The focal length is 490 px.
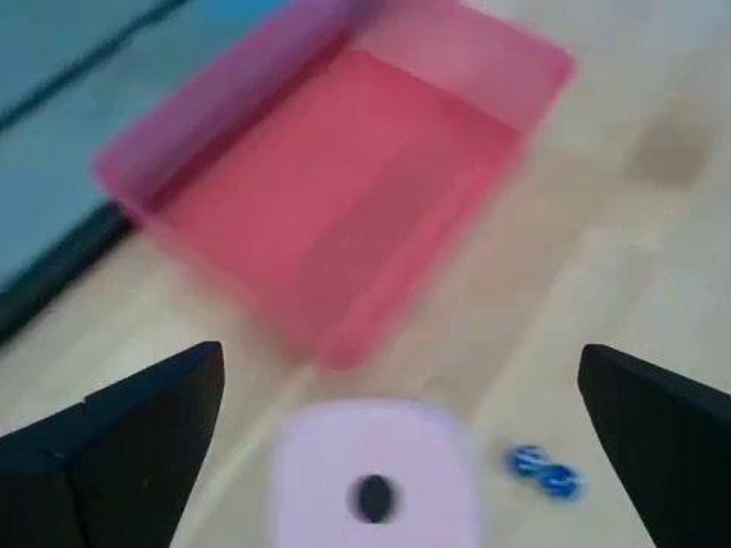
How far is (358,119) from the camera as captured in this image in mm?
369

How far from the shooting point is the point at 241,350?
284mm

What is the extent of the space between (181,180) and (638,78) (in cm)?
36.8

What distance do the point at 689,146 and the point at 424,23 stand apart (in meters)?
0.218

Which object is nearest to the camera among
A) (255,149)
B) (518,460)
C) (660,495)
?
(660,495)

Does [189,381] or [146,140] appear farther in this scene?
[146,140]

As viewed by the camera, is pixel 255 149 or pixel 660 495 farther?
pixel 255 149

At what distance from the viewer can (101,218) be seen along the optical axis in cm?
30.9

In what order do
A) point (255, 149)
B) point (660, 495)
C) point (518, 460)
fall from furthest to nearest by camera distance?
point (255, 149)
point (518, 460)
point (660, 495)

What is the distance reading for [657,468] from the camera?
0.084 meters

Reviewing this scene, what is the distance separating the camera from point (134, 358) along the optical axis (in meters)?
0.278

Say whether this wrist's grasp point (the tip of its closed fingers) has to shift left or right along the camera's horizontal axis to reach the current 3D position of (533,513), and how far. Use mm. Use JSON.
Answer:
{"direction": "right", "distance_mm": 79}

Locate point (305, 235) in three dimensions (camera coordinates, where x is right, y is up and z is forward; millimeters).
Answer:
(-40, 25, 321)

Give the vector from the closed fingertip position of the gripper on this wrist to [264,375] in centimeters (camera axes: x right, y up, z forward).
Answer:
(-6.5, -3.8, 16.8)

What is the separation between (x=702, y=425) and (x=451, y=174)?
0.289 metres

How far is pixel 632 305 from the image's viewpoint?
0.309 metres

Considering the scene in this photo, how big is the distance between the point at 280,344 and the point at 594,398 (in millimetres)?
209

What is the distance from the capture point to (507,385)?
282 millimetres

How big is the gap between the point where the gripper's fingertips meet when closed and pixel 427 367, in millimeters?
181

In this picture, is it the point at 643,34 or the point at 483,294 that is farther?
the point at 643,34

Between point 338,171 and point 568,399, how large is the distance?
0.207 metres

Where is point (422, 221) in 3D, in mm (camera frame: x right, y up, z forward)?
(37, 35, 330)

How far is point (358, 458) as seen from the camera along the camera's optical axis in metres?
0.179

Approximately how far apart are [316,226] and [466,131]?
0.452 ft

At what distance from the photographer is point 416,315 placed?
0.299 m

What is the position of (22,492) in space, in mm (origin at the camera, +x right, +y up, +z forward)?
(-37, -23, 51)

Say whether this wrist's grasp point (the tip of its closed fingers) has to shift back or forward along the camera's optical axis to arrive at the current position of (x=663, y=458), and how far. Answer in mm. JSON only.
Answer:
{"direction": "back", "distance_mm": 27}
